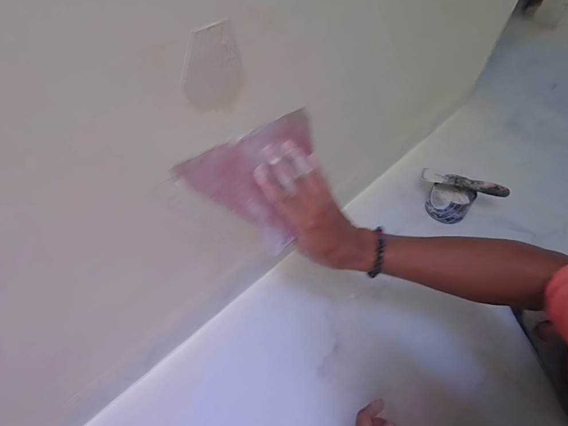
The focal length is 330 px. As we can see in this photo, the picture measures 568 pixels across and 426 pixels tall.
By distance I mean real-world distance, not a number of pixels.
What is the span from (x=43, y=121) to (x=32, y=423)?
453 millimetres

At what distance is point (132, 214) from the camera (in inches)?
23.79

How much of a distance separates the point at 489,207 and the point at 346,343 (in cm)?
54.7

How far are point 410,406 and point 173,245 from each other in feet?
1.74

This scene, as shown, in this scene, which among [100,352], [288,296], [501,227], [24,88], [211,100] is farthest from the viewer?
[501,227]

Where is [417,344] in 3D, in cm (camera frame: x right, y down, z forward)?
(26.7, 26.3, 64.6)

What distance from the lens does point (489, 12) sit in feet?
2.77

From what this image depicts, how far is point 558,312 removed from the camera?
12.40 inches

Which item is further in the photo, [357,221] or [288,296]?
[357,221]

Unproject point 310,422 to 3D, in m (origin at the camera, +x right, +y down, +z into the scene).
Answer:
(0.047, 0.361, 0.568)

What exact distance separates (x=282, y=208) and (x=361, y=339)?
418mm

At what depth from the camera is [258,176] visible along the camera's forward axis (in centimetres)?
36.4

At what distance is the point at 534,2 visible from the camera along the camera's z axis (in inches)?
56.48

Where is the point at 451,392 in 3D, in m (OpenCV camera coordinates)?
(0.314, 0.335, 0.603)

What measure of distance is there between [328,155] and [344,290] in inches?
14.36

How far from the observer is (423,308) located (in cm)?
66.7

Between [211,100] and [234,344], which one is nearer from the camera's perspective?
[211,100]

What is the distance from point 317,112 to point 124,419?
0.74 m

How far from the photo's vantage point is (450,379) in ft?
2.02

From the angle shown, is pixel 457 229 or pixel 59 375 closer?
pixel 59 375

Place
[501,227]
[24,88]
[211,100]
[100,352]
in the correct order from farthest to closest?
[501,227] > [100,352] > [24,88] > [211,100]

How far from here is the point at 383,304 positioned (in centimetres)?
68.3

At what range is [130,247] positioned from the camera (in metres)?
0.60
